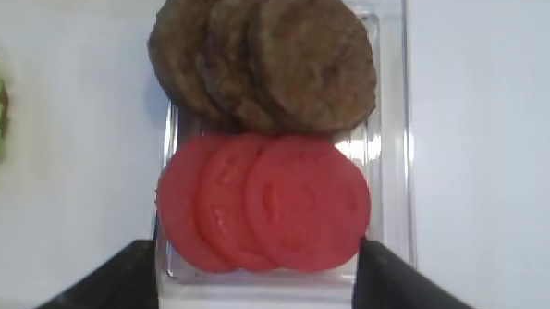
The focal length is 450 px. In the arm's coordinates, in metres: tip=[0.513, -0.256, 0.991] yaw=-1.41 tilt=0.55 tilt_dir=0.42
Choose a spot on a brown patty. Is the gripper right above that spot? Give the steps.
Brown patty: at (311, 49)
Going straight down, the gripper lands at: (289, 260)
Error right in the picture: about 0.014 m
Error up in the picture: about 0.121 m
Picture right, in the arm's axes = (cos(yaw), sin(yaw)) = (cos(-1.41), sin(-1.41)) = (0.160, -0.987)
Picture up, in the arm's axes = (-sin(yaw), cos(yaw)) = (0.987, 0.160)
Move = error right * picture right + error up * picture up = 0.014 * (0.160, -0.987) + 0.121 * (0.987, 0.160) = (0.122, 0.006) m
Target = tip + move = (0.513, -0.256) + (0.122, 0.006) = (0.635, -0.250) m
Length of the move = sqrt(0.122^2 + 0.006^2) = 0.122 m
Lined up (within 0.02 m)? 0.122 >= 0.02, so no
